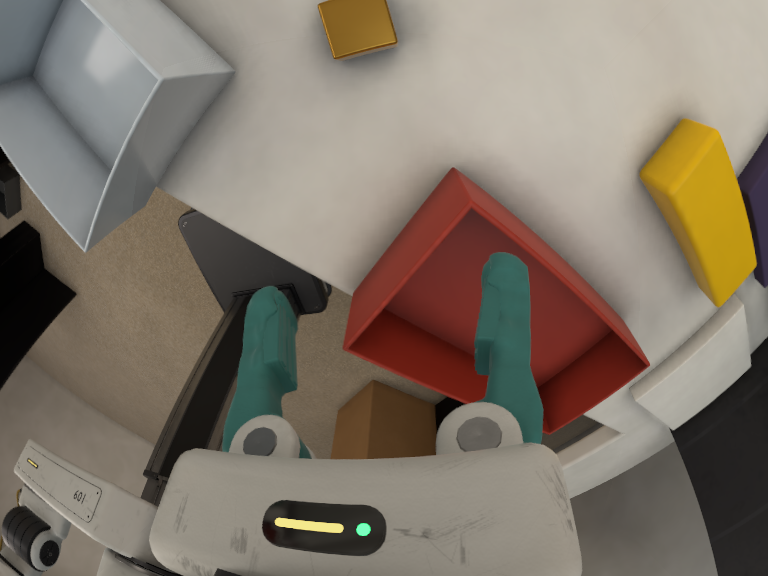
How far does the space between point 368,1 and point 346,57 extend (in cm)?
5.0

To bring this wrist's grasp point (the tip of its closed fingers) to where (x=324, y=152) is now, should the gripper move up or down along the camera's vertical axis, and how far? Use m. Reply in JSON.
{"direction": "up", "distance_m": 0.126}

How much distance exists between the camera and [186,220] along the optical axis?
2.827ft

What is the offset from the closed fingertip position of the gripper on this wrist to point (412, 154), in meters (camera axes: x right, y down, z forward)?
(0.026, -0.122, 0.154)

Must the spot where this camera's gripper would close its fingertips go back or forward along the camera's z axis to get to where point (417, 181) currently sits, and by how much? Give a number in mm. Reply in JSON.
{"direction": "forward", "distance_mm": 169}

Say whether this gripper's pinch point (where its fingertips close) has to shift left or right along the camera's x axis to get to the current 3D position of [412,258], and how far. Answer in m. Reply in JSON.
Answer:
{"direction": "right", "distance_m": 0.023}

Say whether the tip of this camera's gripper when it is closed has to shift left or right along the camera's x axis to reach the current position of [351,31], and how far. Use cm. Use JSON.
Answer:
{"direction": "left", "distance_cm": 2.4}

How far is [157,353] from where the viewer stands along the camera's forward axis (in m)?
1.668

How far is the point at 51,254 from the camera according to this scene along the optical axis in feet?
4.100

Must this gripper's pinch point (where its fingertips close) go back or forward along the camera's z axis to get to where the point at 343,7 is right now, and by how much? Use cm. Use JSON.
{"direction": "forward", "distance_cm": 5.6}

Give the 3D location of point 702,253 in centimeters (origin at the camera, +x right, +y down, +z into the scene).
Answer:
(36.3, -3.9, 24.3)

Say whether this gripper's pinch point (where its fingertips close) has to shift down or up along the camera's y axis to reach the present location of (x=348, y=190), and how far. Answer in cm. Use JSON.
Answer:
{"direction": "up", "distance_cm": 9.5}

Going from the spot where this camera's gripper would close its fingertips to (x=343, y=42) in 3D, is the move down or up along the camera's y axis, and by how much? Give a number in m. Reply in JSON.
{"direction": "up", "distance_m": 0.188}

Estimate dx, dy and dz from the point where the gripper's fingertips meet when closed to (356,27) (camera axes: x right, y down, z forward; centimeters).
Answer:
(-2.1, -19.7, 6.7)

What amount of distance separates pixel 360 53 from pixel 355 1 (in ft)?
0.146

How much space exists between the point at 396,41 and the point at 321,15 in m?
0.062

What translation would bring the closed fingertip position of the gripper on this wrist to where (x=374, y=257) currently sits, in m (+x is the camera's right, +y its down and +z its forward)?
(-0.010, -0.034, 0.221)

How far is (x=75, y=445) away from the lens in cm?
205.6

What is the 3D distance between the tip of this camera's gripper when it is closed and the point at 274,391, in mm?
54

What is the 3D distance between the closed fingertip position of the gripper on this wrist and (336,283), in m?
0.249
